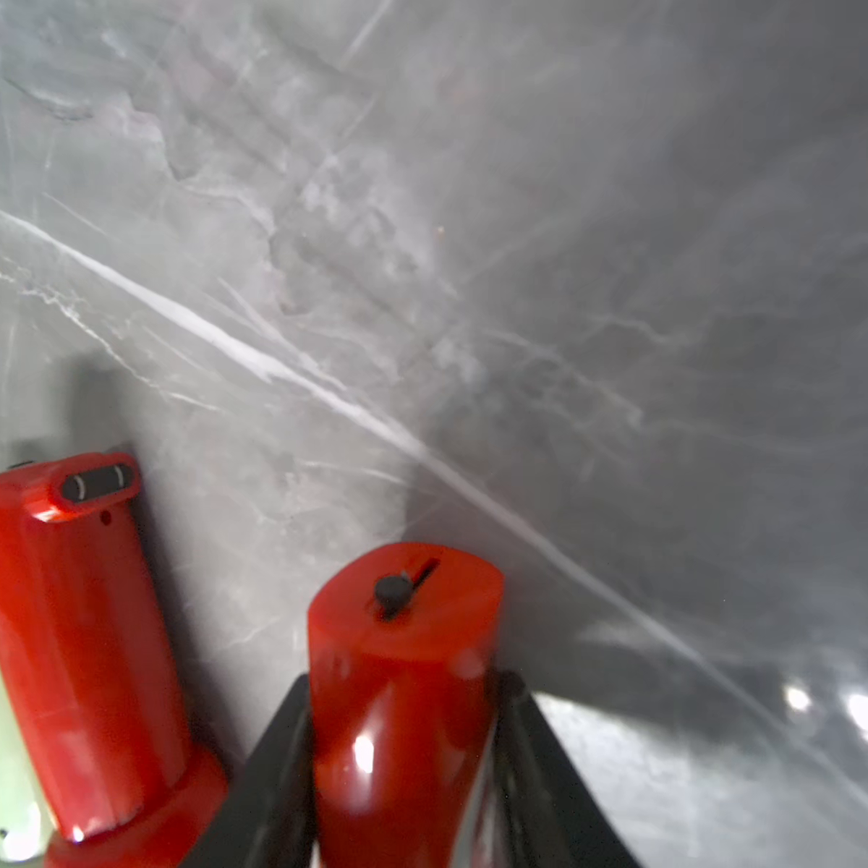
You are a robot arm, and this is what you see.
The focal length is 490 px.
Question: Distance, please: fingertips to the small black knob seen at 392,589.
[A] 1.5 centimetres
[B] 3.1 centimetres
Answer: [B] 3.1 centimetres

